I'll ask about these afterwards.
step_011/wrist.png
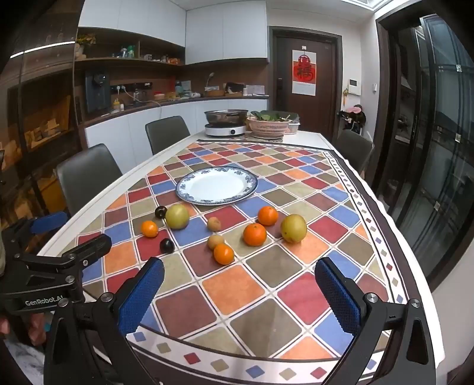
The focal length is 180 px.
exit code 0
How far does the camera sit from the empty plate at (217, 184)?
roughly 498 mm

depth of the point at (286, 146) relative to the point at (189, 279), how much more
roughly 592 mm

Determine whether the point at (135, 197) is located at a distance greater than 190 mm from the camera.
yes

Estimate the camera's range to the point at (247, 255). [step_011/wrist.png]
roughly 295 mm

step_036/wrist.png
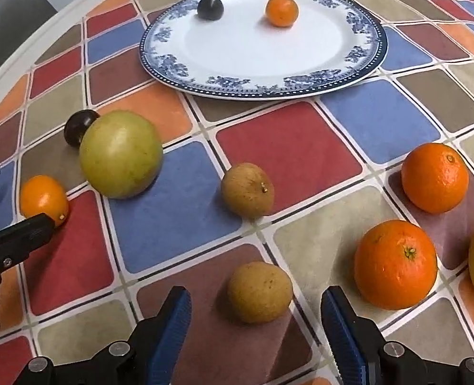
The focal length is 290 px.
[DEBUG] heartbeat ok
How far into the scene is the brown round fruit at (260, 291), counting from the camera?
roughly 114 mm

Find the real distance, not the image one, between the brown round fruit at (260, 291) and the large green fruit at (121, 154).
roughly 95 mm

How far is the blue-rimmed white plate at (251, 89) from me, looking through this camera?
roughly 186 mm

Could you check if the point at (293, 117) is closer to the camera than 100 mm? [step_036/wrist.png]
no

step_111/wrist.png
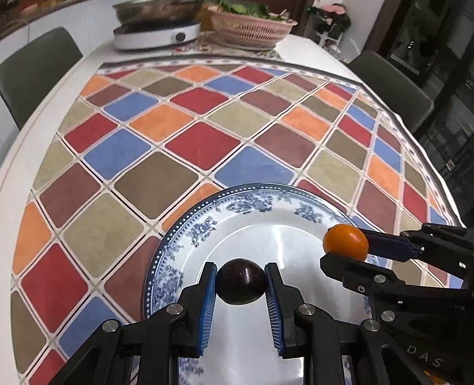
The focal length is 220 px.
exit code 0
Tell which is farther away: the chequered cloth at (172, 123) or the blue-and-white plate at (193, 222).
the chequered cloth

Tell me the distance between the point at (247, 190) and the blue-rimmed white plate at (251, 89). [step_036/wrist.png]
roughly 83 mm

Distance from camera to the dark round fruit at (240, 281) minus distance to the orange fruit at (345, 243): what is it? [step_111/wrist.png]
roughly -26 mm

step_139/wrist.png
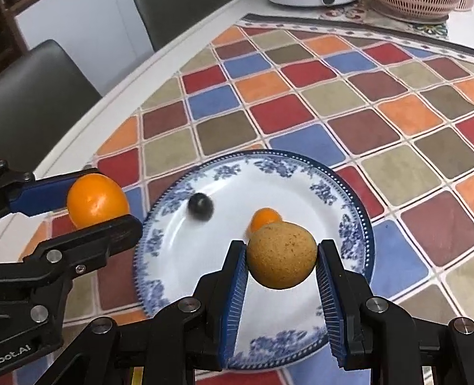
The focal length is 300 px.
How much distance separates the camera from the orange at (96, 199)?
roughly 136 mm

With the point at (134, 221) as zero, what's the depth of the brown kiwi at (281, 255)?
roughly -32 mm

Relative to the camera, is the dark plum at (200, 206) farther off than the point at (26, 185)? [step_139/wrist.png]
yes

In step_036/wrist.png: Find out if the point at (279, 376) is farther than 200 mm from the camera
no

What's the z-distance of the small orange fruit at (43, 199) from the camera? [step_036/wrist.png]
roughly 149 mm

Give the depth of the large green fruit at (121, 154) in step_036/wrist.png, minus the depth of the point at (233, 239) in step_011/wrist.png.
-184 mm

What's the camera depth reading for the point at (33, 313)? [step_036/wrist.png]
roughly 139 mm

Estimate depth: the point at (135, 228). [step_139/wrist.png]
roughly 136 mm

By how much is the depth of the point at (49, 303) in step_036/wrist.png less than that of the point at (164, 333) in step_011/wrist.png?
34 mm

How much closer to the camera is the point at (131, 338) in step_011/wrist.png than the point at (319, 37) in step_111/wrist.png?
1329 mm

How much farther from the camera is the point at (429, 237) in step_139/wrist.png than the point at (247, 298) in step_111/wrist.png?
131 mm

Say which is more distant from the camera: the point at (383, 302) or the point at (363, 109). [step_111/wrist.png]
the point at (363, 109)

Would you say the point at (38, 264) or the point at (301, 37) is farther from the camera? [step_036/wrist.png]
the point at (301, 37)

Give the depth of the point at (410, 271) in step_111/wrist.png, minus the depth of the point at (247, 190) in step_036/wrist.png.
59 mm

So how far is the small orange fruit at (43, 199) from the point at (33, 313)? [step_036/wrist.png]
roughly 71 mm

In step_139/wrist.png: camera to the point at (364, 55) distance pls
roughly 428 mm

